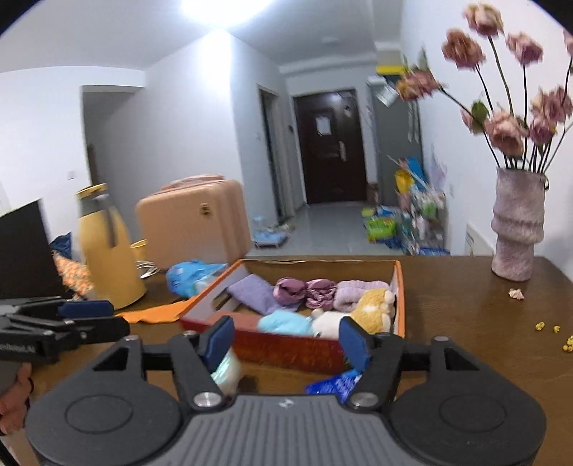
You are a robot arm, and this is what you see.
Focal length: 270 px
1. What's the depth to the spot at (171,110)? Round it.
106 inches
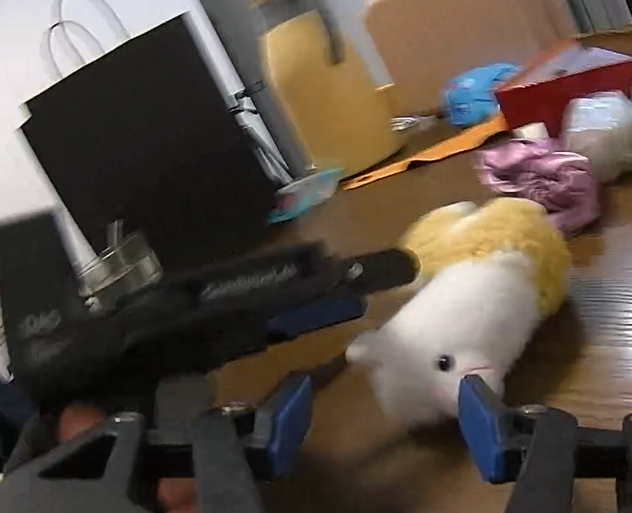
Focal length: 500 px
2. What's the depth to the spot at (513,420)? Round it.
4 inches
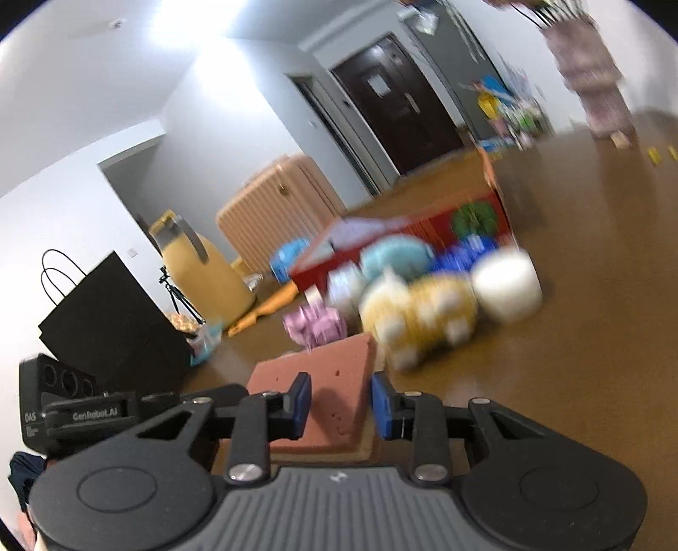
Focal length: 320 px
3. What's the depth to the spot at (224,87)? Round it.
96 inches
